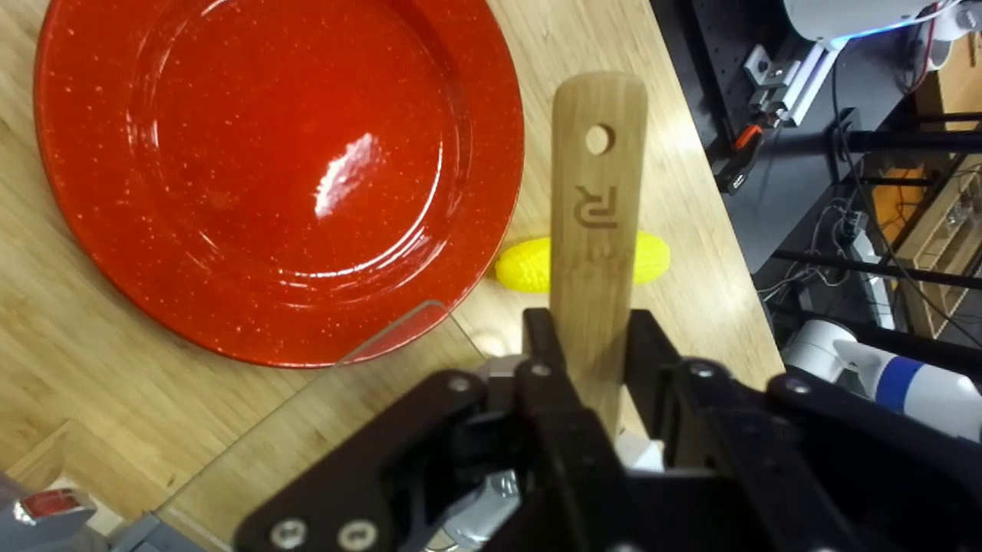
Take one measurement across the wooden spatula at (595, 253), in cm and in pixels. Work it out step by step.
True size ~ 2.3 cm
Edge pixels: (551, 251), (634, 256)
Apparent size = sqrt((634 - 551)**2 + (256 - 251)**2) = 83 px
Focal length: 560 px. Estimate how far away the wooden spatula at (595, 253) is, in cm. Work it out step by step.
Distance = focal length * true size / apparent size = 560 * 2.3 / 83 = 15.5 cm
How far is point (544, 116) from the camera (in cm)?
41.0
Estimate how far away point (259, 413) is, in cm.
33.4
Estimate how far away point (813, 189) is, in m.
0.807
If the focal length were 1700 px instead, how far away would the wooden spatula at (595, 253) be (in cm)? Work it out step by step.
Distance = focal length * true size / apparent size = 1700 * 2.3 / 83 = 47.1 cm
